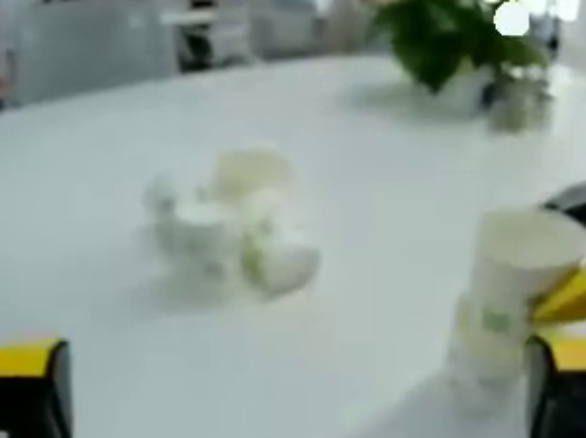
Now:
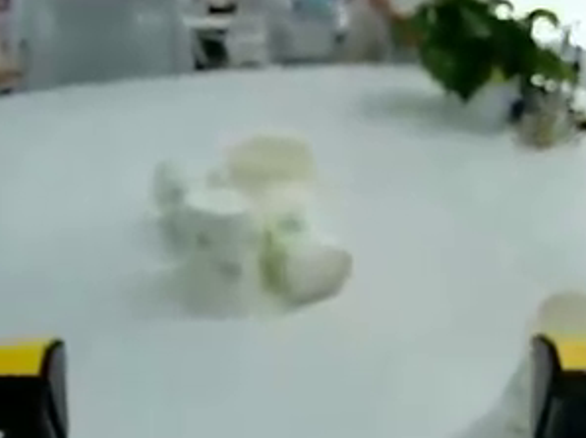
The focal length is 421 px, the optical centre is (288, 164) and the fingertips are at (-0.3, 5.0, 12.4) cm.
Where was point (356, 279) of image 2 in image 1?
[327, 271]
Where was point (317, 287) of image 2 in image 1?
[289, 281]
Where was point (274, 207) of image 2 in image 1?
[252, 212]
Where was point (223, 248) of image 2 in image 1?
[209, 252]
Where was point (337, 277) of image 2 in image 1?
[307, 271]
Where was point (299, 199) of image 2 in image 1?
[274, 201]
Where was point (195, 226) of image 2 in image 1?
[184, 237]
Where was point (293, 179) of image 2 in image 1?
[269, 186]
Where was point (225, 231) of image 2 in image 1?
[210, 238]
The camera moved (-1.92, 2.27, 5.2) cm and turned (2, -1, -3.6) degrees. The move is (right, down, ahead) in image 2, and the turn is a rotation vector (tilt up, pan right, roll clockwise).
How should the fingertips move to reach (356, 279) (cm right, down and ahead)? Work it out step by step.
Same point in image 1: (327, 271)
Lens distortion: small
With the camera's turn undone = (327, 271) rotated by (-2, 1, 3.6) degrees = (327, 289)
Disparity in x = 327 - 356 = -29 px
Pixels from centre = 327 - 288 = 39 px
Depth = (focal length * move right - pixels from centre * move ahead) / disparity = (421 * (-1.92) - 39 * 5.2) / (-29) = (-808.32 - 202.8) / (-29) = -1011.12 / (-29) = 34.9 cm
Right of the camera: about 5.8 cm
Down from the camera: about 9.9 cm
Offset = (right, down, depth) - fingertips = (5.8, 9.9, 34.9) - (-0.3, 5.0, 12.4) = (6.1, 4.9, 22.5) cm
Would the fingertips close on that exact spot? no
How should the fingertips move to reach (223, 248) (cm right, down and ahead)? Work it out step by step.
Same point in image 1: (209, 252)
Lens distortion: too large to triangulate
Depth: about 28.5 cm
Right of the camera: about -4.5 cm
Down from the camera: about 5.8 cm
Offset = (right, down, depth) - fingertips = (-4.5, 5.8, 28.5) - (-0.3, 5.0, 12.4) = (-4.2, 0.8, 16.1) cm
Would the fingertips close on that exact spot? no
